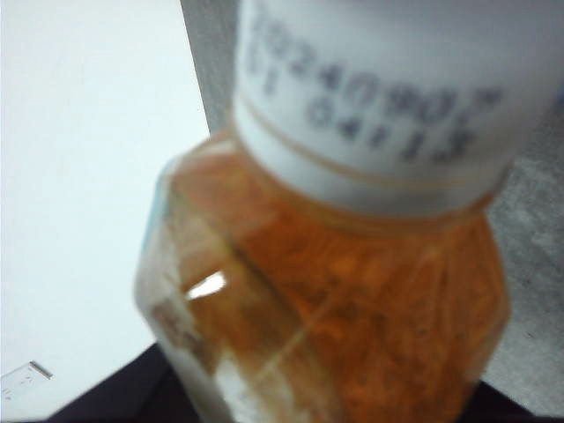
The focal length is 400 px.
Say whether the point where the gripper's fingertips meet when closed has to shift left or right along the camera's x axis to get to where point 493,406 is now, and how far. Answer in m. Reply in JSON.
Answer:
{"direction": "right", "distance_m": 0.033}

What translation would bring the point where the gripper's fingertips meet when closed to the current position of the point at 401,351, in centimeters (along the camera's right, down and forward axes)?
(2.3, 0.0, -3.7)

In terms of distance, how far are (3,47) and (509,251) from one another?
0.57 metres

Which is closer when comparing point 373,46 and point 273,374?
point 273,374

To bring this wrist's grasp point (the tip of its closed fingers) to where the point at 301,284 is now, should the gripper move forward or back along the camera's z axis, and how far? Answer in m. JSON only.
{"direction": "forward", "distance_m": 0.080}

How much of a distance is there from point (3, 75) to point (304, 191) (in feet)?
1.44

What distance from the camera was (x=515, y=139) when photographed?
21.9cm

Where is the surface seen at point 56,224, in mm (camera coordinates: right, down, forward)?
(-384, 20, 667)

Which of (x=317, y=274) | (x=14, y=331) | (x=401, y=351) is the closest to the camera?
(x=401, y=351)

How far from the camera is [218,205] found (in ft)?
0.86

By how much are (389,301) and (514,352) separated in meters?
0.14

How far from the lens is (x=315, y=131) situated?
293 mm

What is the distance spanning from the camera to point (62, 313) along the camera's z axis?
0.81 metres

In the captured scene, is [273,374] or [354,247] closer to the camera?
[273,374]

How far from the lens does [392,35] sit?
0.24 metres

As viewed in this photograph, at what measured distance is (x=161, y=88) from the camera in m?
0.60

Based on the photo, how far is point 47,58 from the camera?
501 mm

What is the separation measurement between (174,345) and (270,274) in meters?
0.11

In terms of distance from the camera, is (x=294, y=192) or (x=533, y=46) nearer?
(x=533, y=46)

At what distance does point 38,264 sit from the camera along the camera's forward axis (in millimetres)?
702

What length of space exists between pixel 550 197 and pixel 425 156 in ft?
0.28

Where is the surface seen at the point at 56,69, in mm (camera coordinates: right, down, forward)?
(-297, -183, 515)

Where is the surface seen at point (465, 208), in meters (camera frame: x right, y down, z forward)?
(0.116, -0.002, 0.262)

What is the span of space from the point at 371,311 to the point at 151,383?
12.1 centimetres

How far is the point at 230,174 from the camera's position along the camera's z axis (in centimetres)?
29.4

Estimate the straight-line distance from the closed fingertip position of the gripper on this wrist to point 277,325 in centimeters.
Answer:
4.5

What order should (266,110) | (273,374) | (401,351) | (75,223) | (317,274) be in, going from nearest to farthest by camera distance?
(401,351)
(273,374)
(317,274)
(266,110)
(75,223)
